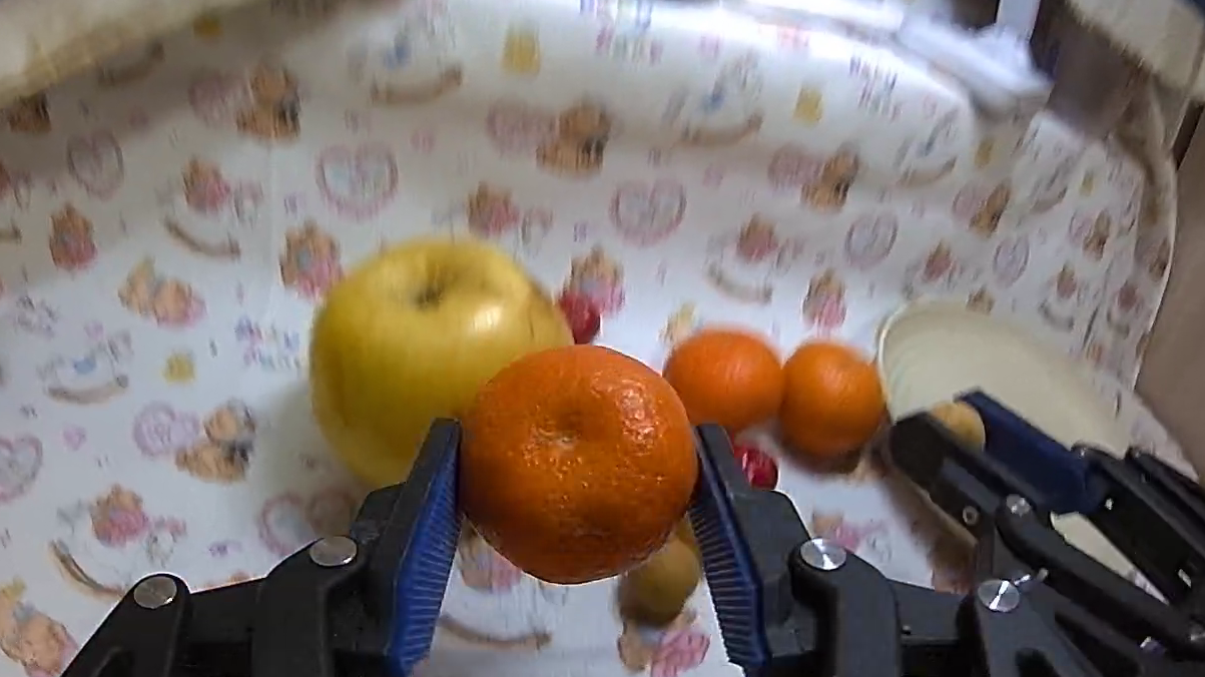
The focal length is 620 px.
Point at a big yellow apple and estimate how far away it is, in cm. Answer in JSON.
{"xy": [420, 356], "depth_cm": 16.2}
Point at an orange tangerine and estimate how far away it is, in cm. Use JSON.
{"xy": [580, 466], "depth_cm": 9.6}
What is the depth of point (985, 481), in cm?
12.5
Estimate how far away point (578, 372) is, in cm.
10.7
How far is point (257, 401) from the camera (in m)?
0.22
